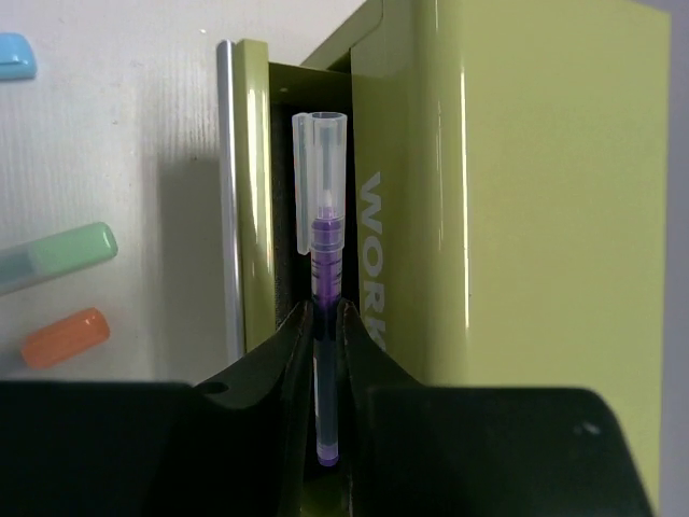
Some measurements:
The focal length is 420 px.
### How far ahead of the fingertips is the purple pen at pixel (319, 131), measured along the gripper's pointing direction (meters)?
0.03m

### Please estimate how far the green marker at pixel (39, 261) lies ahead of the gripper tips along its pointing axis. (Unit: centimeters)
7cm

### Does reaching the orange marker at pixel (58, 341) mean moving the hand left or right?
left

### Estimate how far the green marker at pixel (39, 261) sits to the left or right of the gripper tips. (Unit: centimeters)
17cm to the left

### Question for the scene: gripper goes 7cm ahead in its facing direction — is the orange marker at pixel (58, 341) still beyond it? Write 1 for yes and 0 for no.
0

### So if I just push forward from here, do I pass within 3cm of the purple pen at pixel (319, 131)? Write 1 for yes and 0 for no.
0

